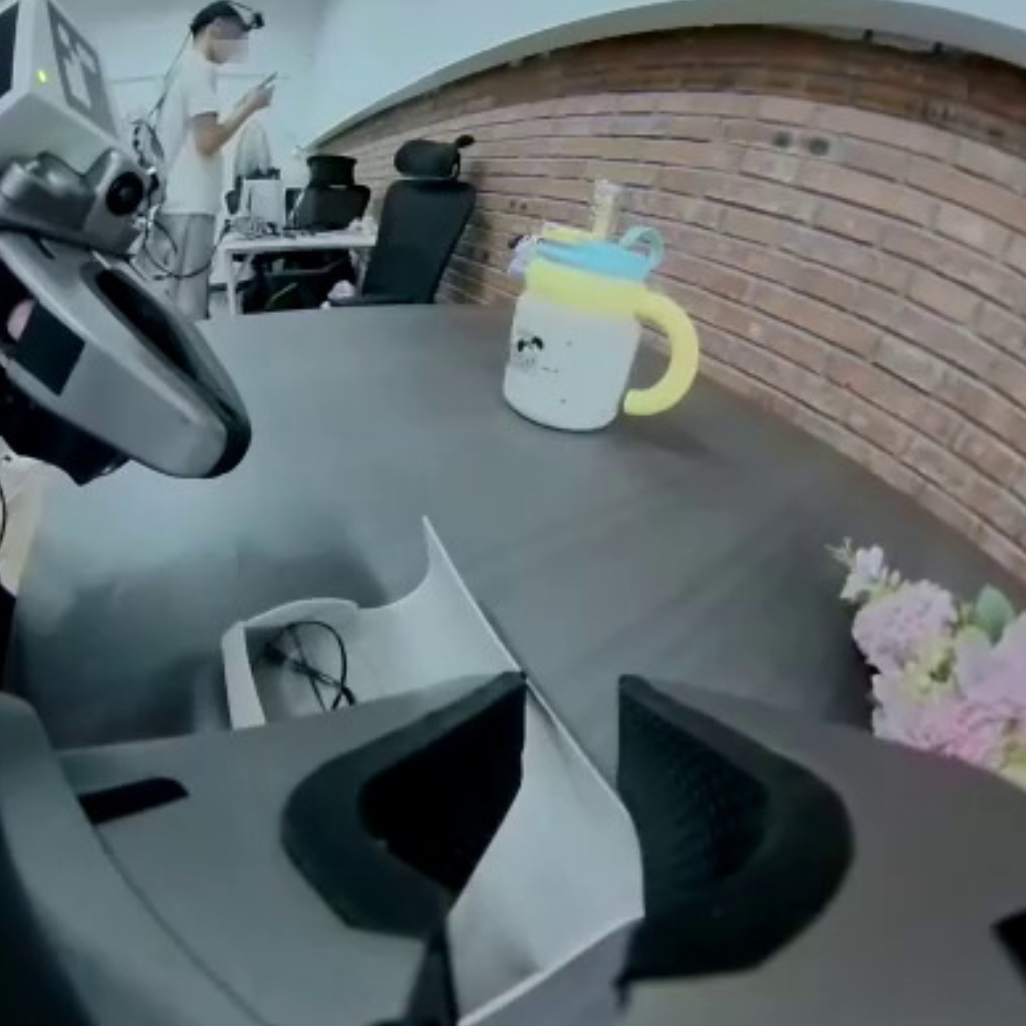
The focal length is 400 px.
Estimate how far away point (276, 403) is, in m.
0.300
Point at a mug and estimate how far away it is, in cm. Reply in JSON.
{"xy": [580, 313], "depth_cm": 30.4}
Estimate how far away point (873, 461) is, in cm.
57.8
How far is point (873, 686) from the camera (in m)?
0.173
